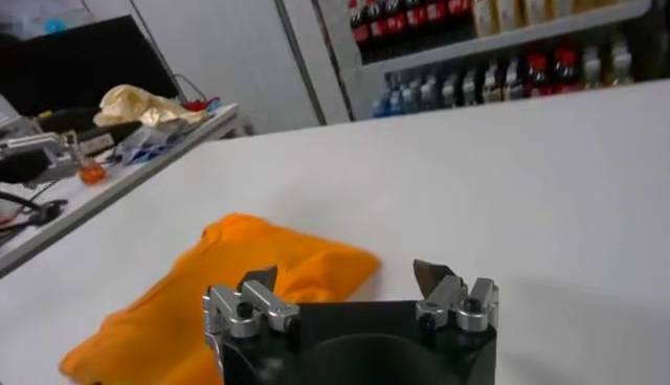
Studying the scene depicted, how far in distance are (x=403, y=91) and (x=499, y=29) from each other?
16.80 inches

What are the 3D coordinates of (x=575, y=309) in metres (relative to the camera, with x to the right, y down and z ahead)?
(0.163, 0.078, 0.237)

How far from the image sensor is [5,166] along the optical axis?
30.9cm

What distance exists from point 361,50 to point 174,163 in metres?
0.831

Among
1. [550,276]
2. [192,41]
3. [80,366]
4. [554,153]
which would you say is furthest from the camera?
[192,41]

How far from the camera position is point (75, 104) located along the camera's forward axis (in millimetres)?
1226

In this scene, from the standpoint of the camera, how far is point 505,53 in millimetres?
1278

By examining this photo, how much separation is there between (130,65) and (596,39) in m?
1.657

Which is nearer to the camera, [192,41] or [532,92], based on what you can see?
[532,92]

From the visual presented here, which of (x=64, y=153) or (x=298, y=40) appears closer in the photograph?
(x=64, y=153)

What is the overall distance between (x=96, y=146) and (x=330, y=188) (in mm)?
278

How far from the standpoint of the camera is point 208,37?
2338 mm

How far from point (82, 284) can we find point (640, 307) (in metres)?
0.661

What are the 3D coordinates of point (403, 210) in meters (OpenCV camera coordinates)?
(0.074, 0.017, 0.395)

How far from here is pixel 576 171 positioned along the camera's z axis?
1.139ft

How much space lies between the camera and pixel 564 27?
3.218ft

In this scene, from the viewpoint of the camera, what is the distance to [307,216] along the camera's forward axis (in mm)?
457

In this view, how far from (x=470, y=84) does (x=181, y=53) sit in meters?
2.195

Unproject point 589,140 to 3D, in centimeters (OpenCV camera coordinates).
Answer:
(27.8, -6.1, 38.0)

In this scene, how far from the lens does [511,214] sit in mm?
330

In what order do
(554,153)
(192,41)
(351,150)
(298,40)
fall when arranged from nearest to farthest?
(554,153)
(351,150)
(298,40)
(192,41)

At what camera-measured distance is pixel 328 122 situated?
230.8 centimetres
